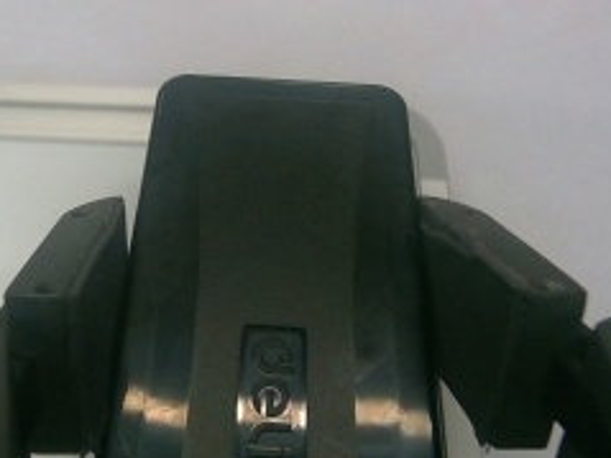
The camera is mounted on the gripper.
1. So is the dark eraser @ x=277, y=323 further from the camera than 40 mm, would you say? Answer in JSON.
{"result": true}
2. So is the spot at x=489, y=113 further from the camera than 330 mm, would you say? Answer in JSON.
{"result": false}
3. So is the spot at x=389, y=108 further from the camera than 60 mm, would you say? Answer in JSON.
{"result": true}
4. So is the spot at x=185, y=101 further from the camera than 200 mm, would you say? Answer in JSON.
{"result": false}
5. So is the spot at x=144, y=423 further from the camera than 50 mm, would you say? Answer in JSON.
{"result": true}
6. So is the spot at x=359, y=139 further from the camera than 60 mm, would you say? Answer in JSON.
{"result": true}
